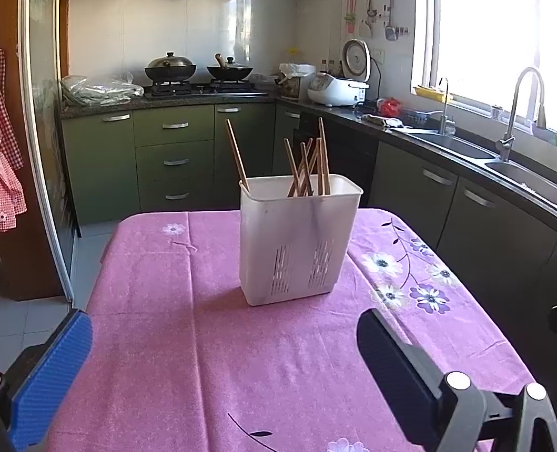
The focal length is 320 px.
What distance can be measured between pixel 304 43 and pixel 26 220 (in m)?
2.21

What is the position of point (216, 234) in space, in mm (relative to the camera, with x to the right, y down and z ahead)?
(-110, 15, 569)

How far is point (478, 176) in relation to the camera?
0.87 m

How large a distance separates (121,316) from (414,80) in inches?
72.85

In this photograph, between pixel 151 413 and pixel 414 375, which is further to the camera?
pixel 151 413

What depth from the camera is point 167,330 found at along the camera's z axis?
362 millimetres

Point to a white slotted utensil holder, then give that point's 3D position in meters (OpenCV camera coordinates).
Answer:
(297, 239), at (0.023, 0.016, 0.384)

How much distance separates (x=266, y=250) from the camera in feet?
1.24

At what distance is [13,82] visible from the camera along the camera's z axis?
0.77 m

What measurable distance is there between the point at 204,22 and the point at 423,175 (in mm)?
1823

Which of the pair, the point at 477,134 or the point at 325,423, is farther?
the point at 477,134

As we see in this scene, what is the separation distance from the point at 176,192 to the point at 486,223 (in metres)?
1.65

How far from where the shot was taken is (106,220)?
1.76 m

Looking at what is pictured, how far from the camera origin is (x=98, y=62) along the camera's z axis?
1.71 meters

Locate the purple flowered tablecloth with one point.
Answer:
(226, 379)

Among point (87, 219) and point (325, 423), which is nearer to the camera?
point (325, 423)

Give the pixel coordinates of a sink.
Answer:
(522,179)

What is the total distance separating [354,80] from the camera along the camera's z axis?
167.4cm

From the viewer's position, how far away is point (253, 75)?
2250 millimetres

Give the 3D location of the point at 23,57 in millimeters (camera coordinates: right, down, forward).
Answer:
(-843, -592, 737)
